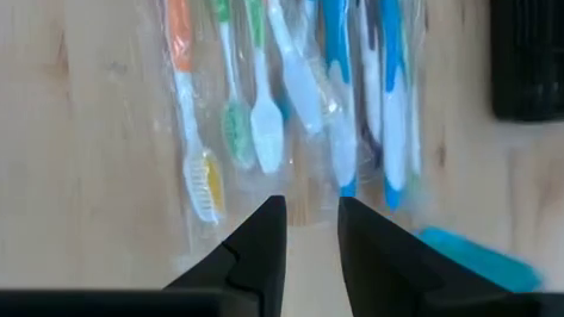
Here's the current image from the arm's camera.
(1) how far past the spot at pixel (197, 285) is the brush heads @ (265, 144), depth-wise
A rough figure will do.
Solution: 5 inches
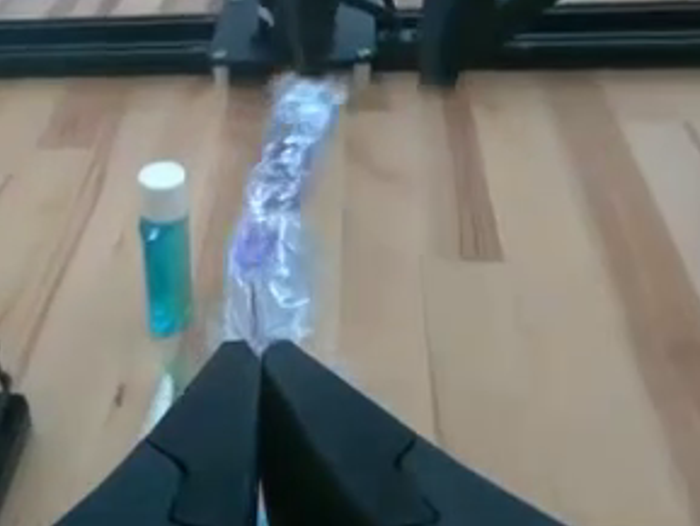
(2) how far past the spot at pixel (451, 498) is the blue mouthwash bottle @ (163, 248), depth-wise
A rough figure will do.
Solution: 12 inches
